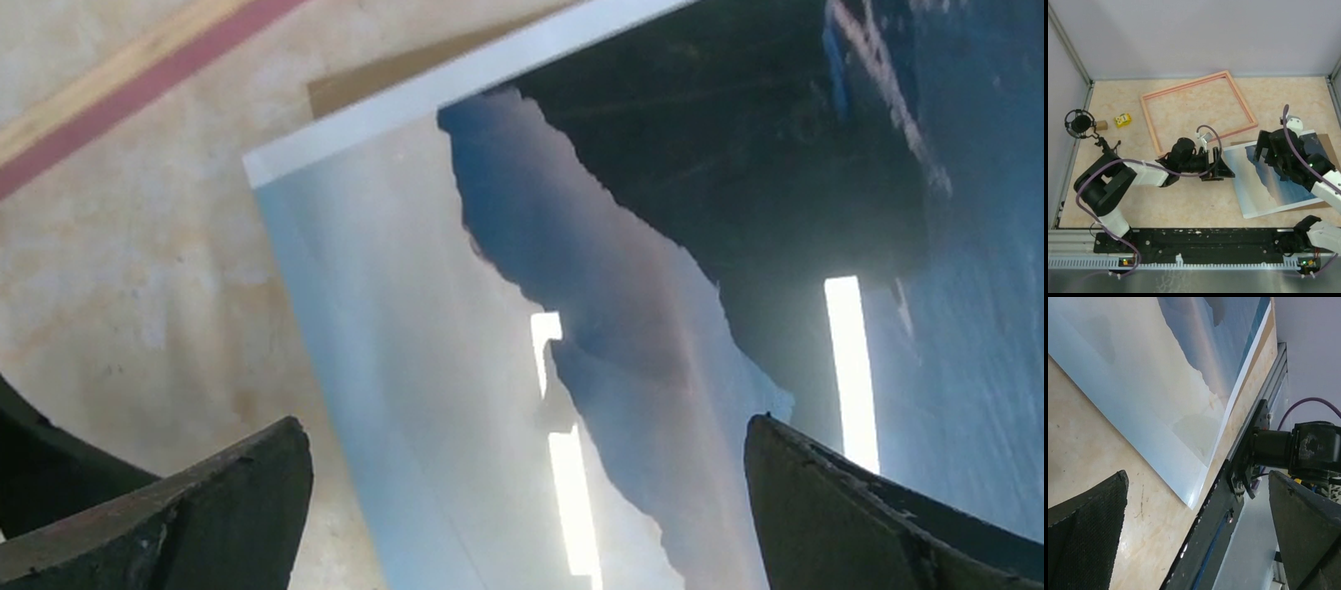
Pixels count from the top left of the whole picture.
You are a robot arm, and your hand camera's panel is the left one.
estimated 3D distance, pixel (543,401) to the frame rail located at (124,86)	22.4 centimetres
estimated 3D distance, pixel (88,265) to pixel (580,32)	24.7 centimetres
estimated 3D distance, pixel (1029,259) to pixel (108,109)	37.9 centimetres
